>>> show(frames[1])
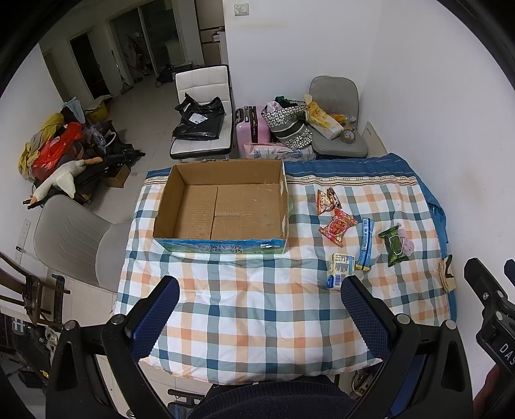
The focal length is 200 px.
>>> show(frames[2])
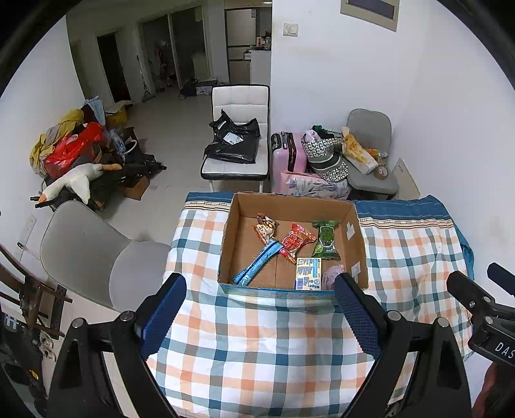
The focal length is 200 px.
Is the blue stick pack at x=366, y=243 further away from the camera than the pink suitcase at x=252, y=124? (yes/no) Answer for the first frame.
no
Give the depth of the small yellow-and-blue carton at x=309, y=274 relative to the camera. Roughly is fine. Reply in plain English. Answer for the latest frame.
The small yellow-and-blue carton at x=309, y=274 is at a depth of 18 in.
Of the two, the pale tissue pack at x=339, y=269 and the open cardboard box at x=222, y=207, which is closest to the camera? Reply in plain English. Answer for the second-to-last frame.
From the camera's viewpoint, the closer of the pale tissue pack at x=339, y=269 and the open cardboard box at x=222, y=207 is the pale tissue pack.
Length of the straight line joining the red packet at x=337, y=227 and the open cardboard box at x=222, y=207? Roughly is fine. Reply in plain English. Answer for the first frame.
The actual distance between the red packet at x=337, y=227 and the open cardboard box at x=222, y=207 is close to 14 in.
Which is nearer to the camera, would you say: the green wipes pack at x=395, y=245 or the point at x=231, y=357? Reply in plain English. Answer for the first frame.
Between the point at x=231, y=357 and the green wipes pack at x=395, y=245, the nearer to the camera turns out to be the point at x=231, y=357.
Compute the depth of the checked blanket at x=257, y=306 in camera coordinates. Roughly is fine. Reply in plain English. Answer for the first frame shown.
Relative to the camera, the checked blanket at x=257, y=306 sits at a depth of 18 in.
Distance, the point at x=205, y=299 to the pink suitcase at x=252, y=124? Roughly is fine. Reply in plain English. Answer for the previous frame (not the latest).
Going straight from the point at x=205, y=299 to the pink suitcase at x=252, y=124 covers 44 in.
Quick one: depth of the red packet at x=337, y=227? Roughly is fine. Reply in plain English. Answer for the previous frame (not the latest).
Looking through the camera, the red packet at x=337, y=227 is about 22 in away.
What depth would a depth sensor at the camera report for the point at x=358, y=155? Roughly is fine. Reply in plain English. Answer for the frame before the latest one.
The distance between the lens and the point at x=358, y=155 is 46 in.
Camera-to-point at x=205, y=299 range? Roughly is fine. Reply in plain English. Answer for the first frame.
The camera's distance to the point at x=205, y=299 comes out to 18 in.
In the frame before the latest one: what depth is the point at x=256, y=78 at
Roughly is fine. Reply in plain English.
The point at x=256, y=78 sits 45 in from the camera.
